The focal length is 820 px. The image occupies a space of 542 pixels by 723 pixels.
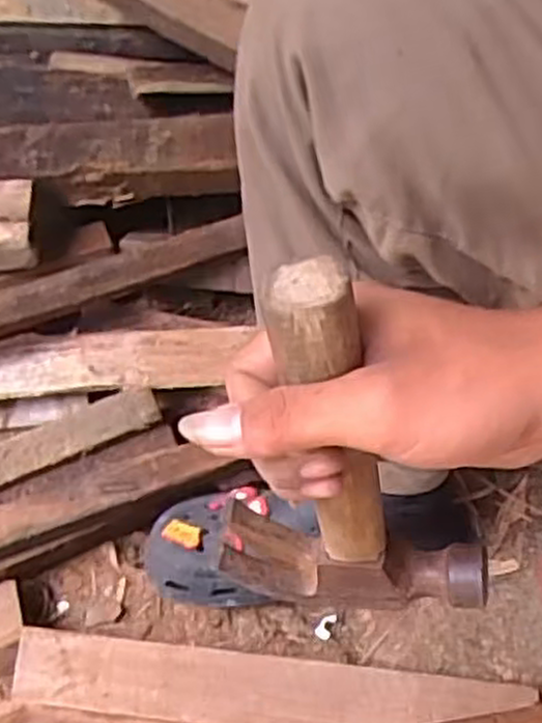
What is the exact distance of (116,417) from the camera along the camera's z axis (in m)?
0.704

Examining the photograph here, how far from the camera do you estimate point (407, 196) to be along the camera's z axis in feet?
1.099

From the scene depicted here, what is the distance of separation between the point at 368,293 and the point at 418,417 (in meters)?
0.050

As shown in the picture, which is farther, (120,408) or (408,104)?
(120,408)

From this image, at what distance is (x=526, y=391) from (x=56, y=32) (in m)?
0.697

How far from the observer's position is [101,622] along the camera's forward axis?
2.251 ft

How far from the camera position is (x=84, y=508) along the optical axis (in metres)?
0.656

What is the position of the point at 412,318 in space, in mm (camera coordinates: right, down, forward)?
(46, -14, 266)

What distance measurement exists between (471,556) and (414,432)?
0.513ft

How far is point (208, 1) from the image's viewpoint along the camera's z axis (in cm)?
74.6

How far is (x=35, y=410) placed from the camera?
75.1 centimetres

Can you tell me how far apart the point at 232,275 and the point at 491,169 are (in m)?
0.455

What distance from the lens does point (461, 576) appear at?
37.6cm

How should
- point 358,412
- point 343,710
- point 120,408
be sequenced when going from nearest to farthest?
point 358,412
point 343,710
point 120,408

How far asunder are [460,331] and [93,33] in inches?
25.82

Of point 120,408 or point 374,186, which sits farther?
point 120,408

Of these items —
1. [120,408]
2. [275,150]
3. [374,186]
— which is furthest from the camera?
[120,408]

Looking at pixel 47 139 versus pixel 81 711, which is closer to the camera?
pixel 81 711

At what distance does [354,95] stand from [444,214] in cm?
6.0

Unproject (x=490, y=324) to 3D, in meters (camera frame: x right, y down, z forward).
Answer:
(0.072, -0.012, 0.267)

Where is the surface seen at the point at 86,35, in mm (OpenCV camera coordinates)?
(-174, -308, 800)

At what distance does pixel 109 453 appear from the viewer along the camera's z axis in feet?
2.300

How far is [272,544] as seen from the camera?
1.335ft
